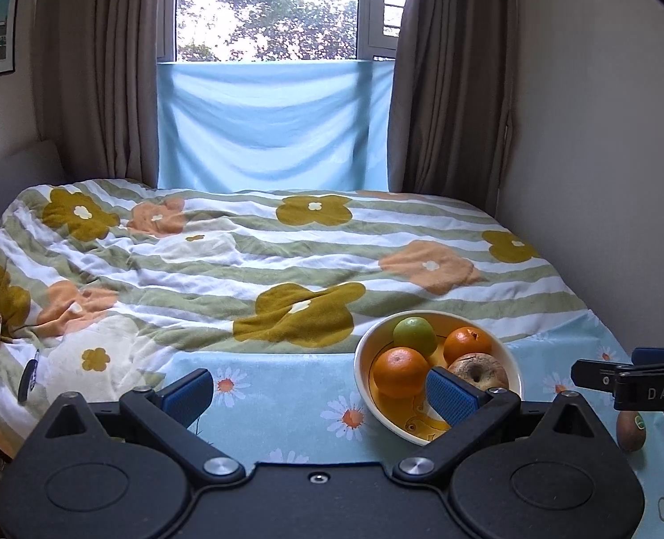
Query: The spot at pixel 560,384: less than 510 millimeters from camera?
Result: yes
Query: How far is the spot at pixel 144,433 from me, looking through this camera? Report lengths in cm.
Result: ~7.0 centimeters
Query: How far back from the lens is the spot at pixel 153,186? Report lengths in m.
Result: ~1.452 meters
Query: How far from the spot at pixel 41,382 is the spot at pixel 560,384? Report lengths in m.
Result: ~0.947 meters
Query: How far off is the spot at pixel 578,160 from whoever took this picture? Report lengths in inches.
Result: ~35.8 inches
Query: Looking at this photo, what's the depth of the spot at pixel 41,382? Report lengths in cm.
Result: ~46.8 centimeters
